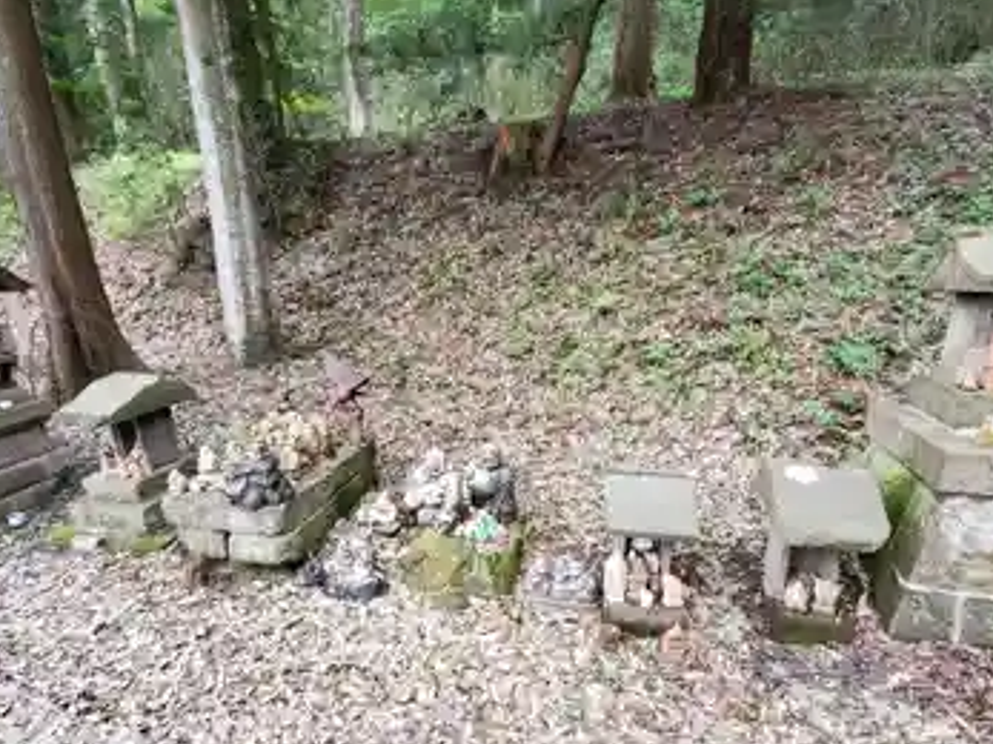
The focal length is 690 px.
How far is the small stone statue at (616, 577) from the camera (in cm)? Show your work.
Opposite edges: (615, 549), (612, 605)
True size ≈ 27.2 cm
Size in pixels = sqrt((615 - 612)^2 + (605 - 549)^2) = 56 px
Distance = focal length * true size / size in pixels = 690 * 27.2 / 56 = 335.1 cm
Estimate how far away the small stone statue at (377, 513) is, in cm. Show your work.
Opposite edges: (355, 515), (405, 515)
True size ≈ 28.8 cm
Size in pixels = 405 - 355 = 50 px
Distance = focal length * true size / size in pixels = 690 * 28.8 / 50 = 397.4 cm
